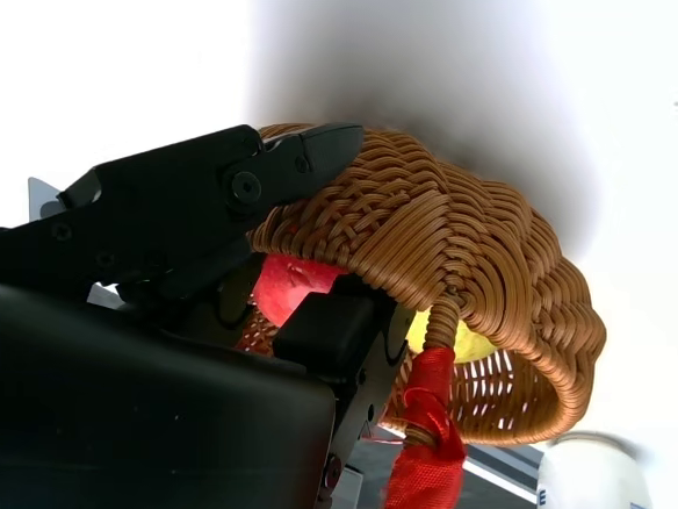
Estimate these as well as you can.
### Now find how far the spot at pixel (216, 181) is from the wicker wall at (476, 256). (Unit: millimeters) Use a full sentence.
The wicker wall at (476, 256) and the spot at pixel (216, 181) sit about 89 millimeters from each other.

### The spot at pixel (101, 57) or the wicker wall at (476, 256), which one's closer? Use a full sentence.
Between the wicker wall at (476, 256) and the spot at pixel (101, 57), the lens is nearest to the wicker wall at (476, 256).

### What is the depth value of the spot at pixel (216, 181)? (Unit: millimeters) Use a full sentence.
Relative to the camera, the spot at pixel (216, 181) sits at a depth of 89 millimeters.

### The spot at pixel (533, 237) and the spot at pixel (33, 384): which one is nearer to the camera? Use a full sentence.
Between the spot at pixel (33, 384) and the spot at pixel (533, 237), the nearer to the camera turns out to be the spot at pixel (33, 384).

